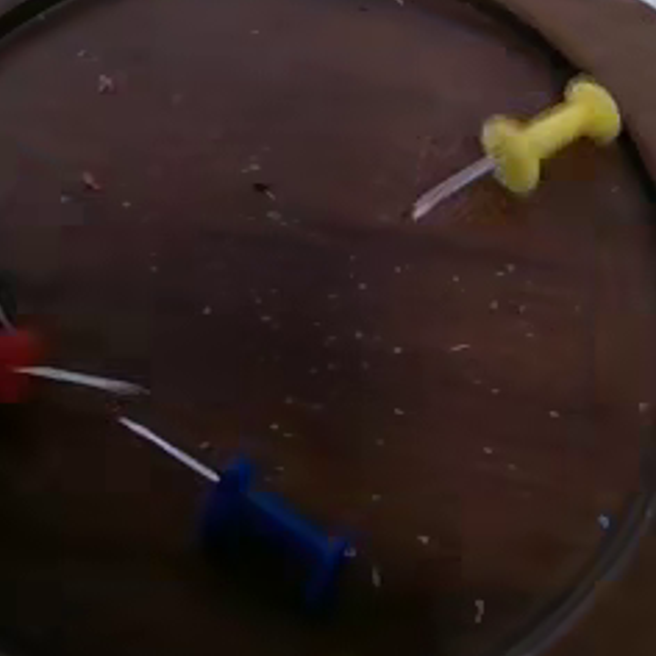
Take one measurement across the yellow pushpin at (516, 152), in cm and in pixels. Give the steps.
Actual size ≈ 2.1 cm
Edges: (421, 197), (615, 106)
Size in pixels = √((615 - 421)² + (197 - 106)²) = 214 px
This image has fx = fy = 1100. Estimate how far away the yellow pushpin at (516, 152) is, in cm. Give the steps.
Distance = focal length × actual size / size in pixels = 1100 × 2.1 / 214 = 10.8 cm
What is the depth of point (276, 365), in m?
0.101
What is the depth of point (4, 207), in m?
0.111
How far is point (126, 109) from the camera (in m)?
0.117
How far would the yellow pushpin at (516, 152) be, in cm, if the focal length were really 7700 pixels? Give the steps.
Distance = focal length × actual size / size in pixels = 7700 × 2.1 / 214 = 75.6 cm
